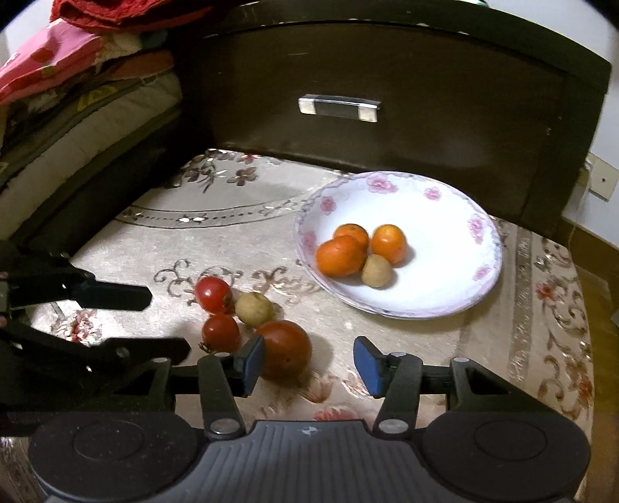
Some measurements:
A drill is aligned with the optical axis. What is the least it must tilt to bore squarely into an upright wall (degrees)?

approximately 46°

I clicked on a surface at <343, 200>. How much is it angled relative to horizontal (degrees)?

approximately 41°

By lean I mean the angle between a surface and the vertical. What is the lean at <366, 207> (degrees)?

approximately 71°

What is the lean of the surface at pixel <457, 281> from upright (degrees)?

approximately 61°

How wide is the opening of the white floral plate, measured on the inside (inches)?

approximately 6.6 inches

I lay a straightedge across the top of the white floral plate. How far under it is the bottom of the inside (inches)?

approximately 1.1 inches

